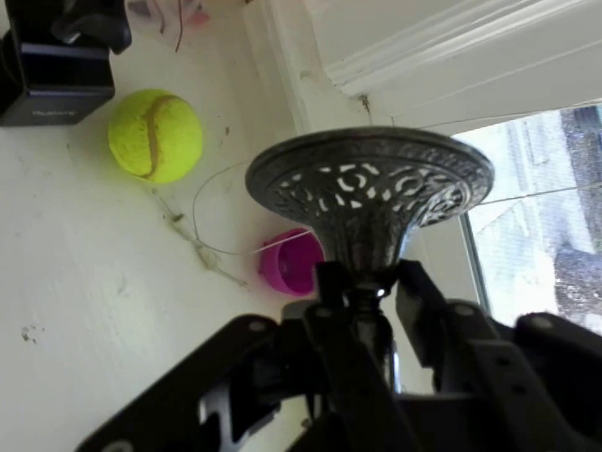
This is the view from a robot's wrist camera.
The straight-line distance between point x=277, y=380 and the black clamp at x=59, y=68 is 21.4 centimetres.
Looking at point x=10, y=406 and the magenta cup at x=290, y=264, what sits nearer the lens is point x=10, y=406.
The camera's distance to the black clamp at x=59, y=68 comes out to 24.2 centimetres.
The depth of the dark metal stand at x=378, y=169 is 14.8 centimetres.
